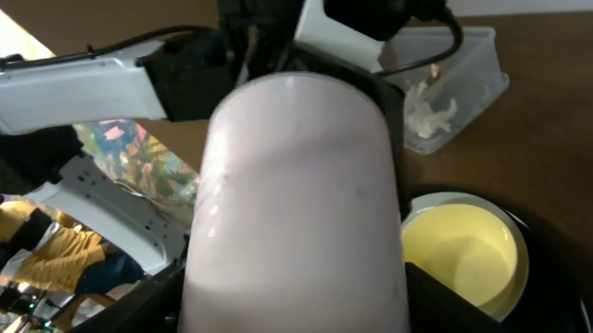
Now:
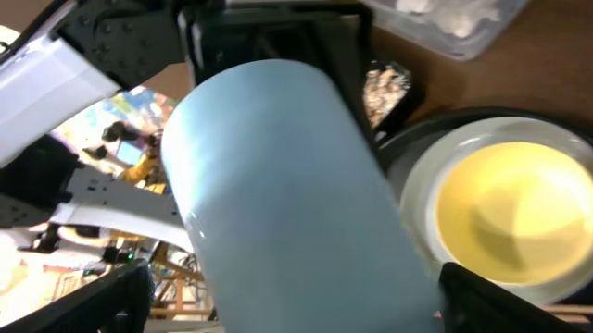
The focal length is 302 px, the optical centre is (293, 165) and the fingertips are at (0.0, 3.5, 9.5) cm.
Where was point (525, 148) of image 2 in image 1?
[466, 210]
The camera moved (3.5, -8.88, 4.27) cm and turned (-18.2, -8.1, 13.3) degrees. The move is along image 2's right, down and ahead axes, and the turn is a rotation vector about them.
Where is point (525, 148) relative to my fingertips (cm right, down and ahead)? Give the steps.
Same point in image 1: (466, 210)
Lens distortion: small
Without the rotation = (466, 210) rotated by (18.2, 8.1, -13.3) degrees = (529, 61)
Shift in y = 61 − 148 = -87 px
Pixels from centre = 61 − 165 = -104 px
Depth = (focal length × move down − pixels from centre × move ahead) ÷ shift = (302 × (-8.88) − (-104) × 4.27) ÷ (-87) = (-2681.76 − (-444.08)) ÷ (-87) = -2237.68 ÷ (-87) = 25.7 cm
Right of the camera ≈ 20.0 cm
Down from the camera ≈ -1.5 cm
Offset = (right, down, depth) − fingertips = (20.0, -1.5, 25.7) − (0.0, 3.5, 9.5) = (20.0, -5.0, 16.2) cm
Between the fingers? no
